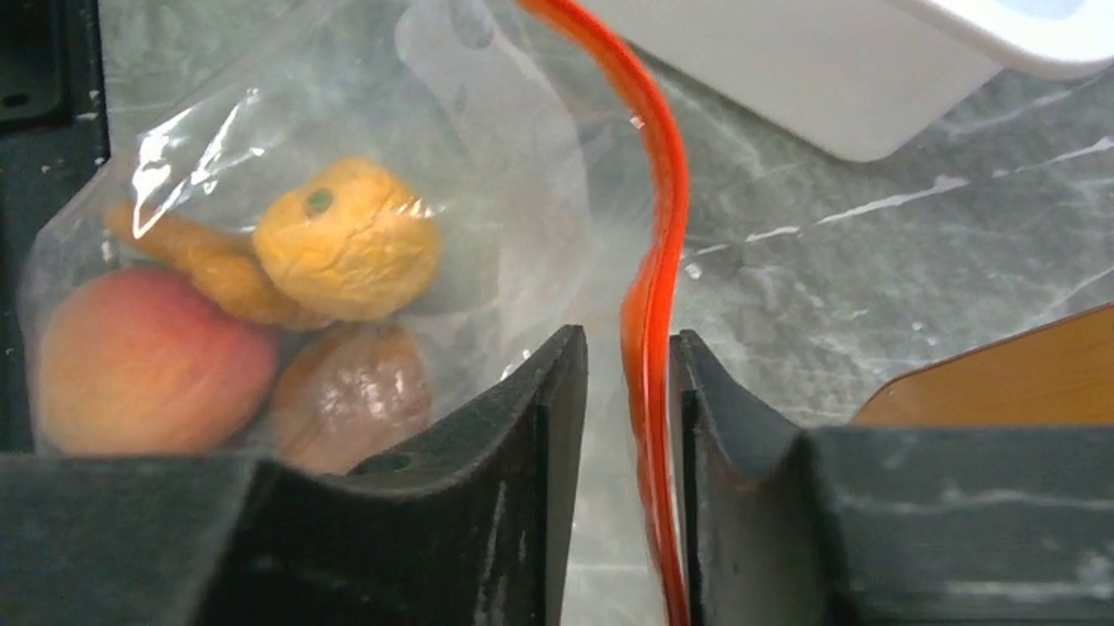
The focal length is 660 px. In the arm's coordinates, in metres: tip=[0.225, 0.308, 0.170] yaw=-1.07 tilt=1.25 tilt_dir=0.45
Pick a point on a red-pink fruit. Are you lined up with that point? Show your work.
Red-pink fruit: at (153, 368)
Where the gripper would land if lowered straight down: (582, 430)
Offset right in the image: about -0.146 m
Offset up in the image: about 0.007 m
Image right, in the arm's axes = (cos(yaw), sin(yaw)) = (cos(-1.07), sin(-1.07)) = (0.480, -0.877)
Image up, in the arm's axes = (-sin(yaw), cos(yaw)) = (0.877, 0.480)
Move = offset right * image right + offset up * image up = -0.146 * (0.480, -0.877) + 0.007 * (0.877, 0.480) = (-0.064, 0.131) m
New position = tip + move = (0.225, 0.308) + (-0.064, 0.131) = (0.161, 0.439) m
Length of the move = sqrt((-0.064)^2 + 0.131^2) = 0.146 m
Lined up (within 0.02 m)? 0.146 >= 0.02, so no
